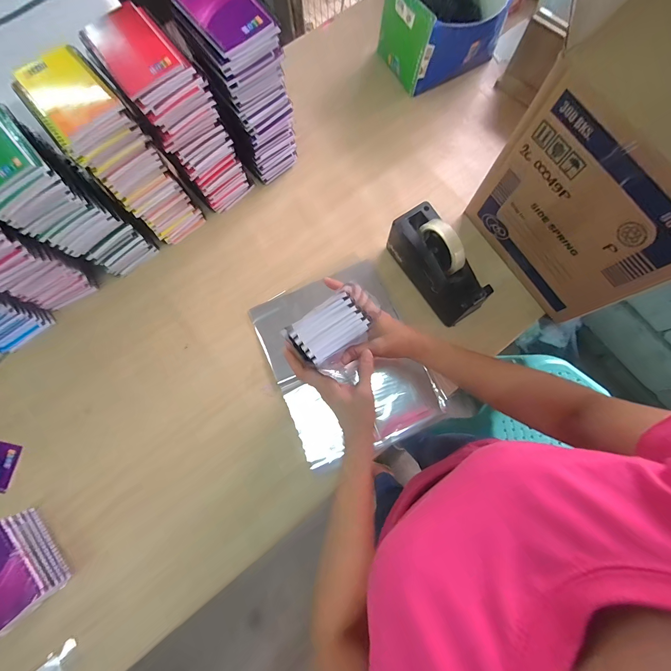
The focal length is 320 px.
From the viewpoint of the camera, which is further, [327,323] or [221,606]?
[221,606]

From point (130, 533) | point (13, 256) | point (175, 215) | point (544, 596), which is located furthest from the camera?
point (175, 215)

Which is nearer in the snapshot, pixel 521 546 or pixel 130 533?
pixel 521 546

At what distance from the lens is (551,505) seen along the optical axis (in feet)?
0.638

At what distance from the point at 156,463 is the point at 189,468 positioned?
0.203ft

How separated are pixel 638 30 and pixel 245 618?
2060 millimetres

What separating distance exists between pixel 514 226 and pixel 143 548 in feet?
2.732

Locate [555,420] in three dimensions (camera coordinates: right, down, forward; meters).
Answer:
(0.260, 0.100, 0.372)

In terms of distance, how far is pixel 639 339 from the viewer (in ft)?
4.263

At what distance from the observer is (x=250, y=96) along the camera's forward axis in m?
0.495

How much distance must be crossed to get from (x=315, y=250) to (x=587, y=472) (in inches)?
21.45

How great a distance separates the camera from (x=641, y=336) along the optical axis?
128.2 cm

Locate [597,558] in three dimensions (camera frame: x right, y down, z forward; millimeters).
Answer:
(136, 115, 163)

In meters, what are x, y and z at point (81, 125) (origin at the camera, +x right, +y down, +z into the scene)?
(-0.316, -0.261, 0.392)

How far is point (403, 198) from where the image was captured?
0.663 metres

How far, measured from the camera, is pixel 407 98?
2.474 ft

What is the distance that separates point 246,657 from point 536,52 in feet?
7.498

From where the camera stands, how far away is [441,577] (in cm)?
19.7

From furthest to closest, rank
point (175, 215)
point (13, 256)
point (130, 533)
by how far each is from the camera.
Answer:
point (175, 215) > point (130, 533) > point (13, 256)

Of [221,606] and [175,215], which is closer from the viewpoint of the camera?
[175,215]

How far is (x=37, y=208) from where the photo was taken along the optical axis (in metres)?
0.433

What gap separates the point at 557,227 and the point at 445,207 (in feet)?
0.775

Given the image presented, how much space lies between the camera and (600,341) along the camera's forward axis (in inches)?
57.50
